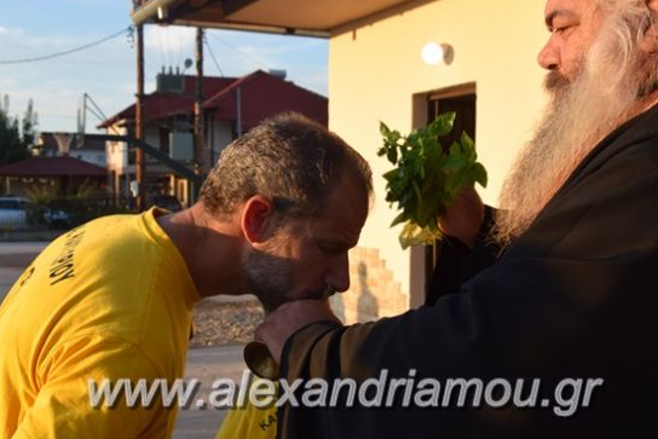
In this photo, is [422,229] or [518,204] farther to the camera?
[422,229]

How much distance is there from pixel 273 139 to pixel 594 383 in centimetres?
108

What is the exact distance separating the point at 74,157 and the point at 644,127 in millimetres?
52252

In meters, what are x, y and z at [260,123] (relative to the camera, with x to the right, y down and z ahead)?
(-0.18, -0.25, 2.22)

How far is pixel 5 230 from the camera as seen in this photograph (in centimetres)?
3121

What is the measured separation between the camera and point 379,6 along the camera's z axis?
794cm

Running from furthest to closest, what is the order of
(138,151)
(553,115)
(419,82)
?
(138,151), (419,82), (553,115)

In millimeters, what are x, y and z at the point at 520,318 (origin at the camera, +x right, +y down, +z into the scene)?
(292, 151, 1255)

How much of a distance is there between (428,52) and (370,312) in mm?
2733

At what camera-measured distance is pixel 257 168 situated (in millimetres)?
2035

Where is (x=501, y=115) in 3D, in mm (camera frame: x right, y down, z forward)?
(1344, -810, 6464)

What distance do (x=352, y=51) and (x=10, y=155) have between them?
46.8 meters

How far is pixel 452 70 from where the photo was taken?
23.0ft

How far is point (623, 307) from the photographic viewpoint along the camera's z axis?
122 cm

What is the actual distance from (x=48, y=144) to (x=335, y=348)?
5227 centimetres

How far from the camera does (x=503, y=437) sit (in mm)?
1280

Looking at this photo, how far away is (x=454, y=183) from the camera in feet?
10.2

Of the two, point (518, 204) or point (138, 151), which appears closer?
point (518, 204)

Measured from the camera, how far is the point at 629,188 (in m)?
1.30

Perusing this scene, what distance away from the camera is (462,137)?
3.44 metres

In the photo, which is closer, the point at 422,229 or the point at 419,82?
the point at 422,229

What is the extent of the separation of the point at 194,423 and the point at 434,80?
3.55m

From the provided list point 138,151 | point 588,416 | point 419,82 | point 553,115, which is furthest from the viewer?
point 138,151
